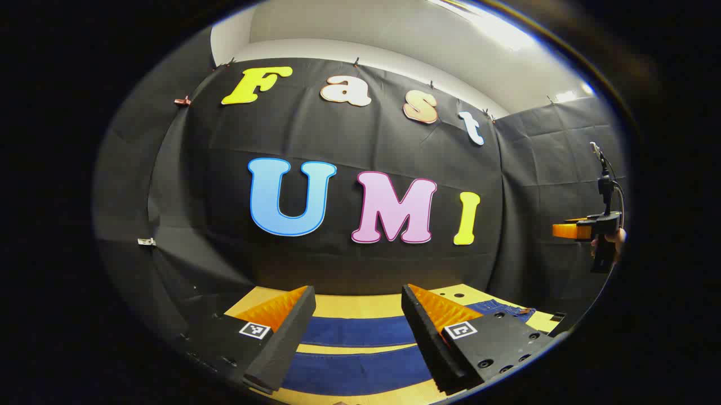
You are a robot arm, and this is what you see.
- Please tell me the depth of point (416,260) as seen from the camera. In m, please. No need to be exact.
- Around 0.75 metres.
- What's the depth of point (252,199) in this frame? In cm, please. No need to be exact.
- Around 64 centimetres.
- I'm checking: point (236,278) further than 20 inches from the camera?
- Yep.
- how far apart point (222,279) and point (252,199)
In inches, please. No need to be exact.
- Around 18 inches.
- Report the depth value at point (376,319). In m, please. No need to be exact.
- Around 0.53 metres.
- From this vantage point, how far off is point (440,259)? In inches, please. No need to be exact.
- Around 31 inches.
